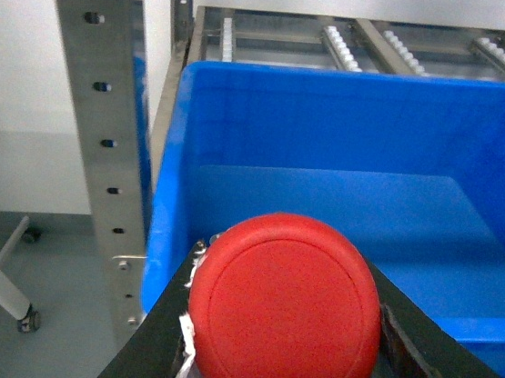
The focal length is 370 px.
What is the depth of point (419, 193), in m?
0.53
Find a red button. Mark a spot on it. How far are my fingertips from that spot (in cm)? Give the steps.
Where the fingertips would meet: at (271, 254), depth ≈ 10.0 cm
Red button: at (284, 301), depth ≈ 6.6 cm
Forward = object depth - fingertip depth = 6.6 - 10.0 = -3.4 cm
Right of the fingertips ≈ -0.1 cm
Down from the fingertips ≈ 0.1 cm
Straight-line distance = sqrt(forward^2 + right^2 + down^2) = sqrt((-3.4)^2 + (-0.1)^2 + 0.1^2) = 3.4 cm
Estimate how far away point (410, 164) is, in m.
0.54
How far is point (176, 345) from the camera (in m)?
0.06
